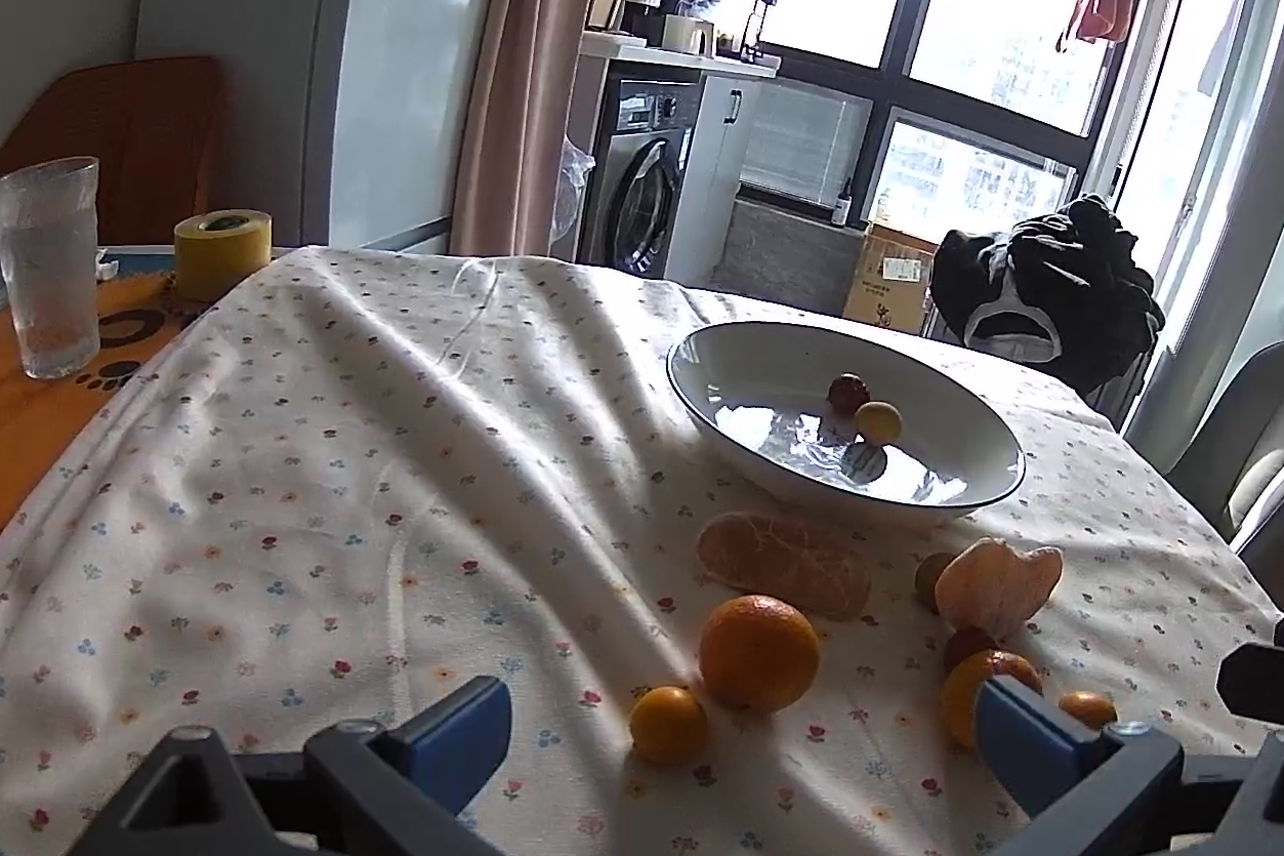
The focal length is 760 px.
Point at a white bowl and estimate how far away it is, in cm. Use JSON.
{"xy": [752, 384], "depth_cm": 46.0}
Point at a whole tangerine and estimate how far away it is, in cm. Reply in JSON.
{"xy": [757, 644], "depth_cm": 24.7}
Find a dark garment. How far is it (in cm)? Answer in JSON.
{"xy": [1065, 301], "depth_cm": 123.6}
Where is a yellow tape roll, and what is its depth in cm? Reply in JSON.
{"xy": [217, 251], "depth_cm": 42.6}
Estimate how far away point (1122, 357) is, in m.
1.230
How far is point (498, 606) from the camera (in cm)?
27.8
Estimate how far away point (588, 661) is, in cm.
26.8
